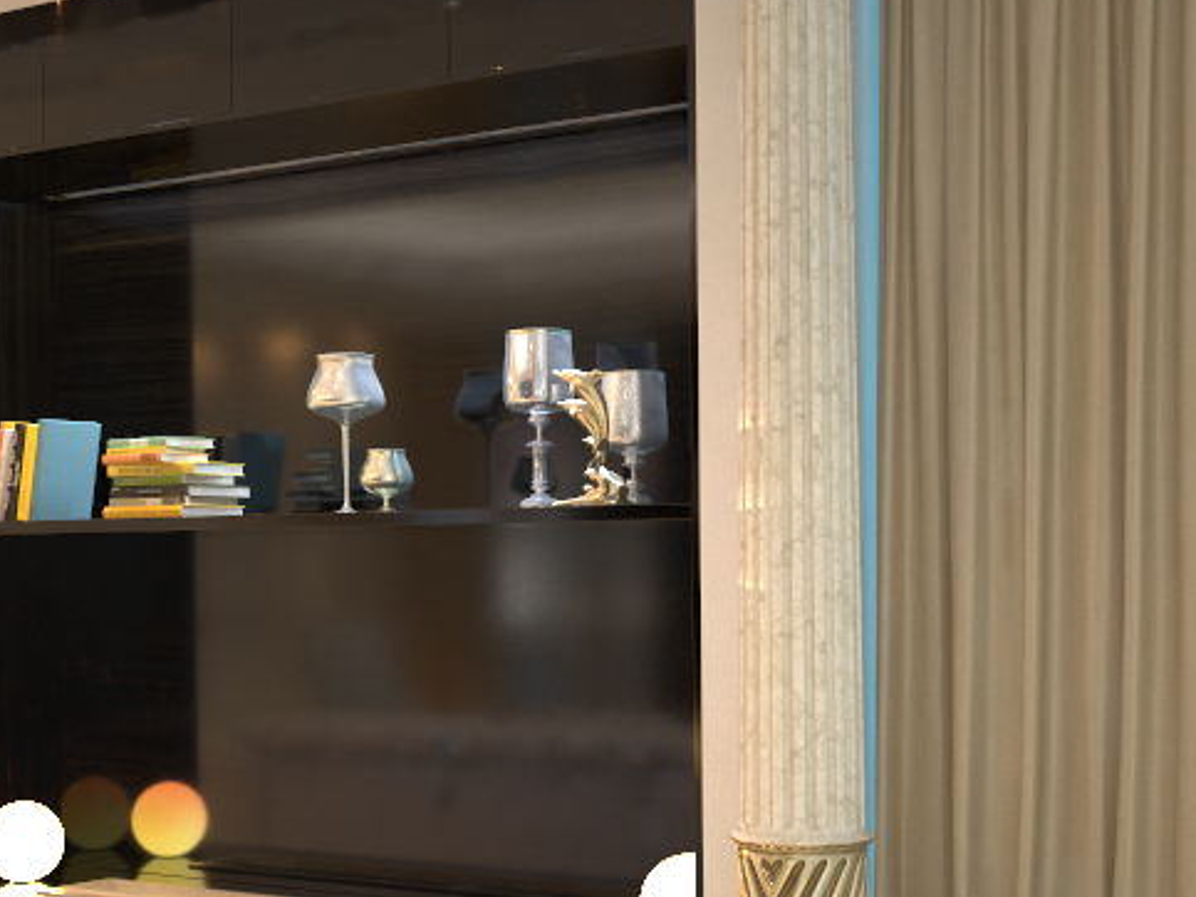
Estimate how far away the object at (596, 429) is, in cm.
465.4
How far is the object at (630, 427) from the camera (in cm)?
488.2
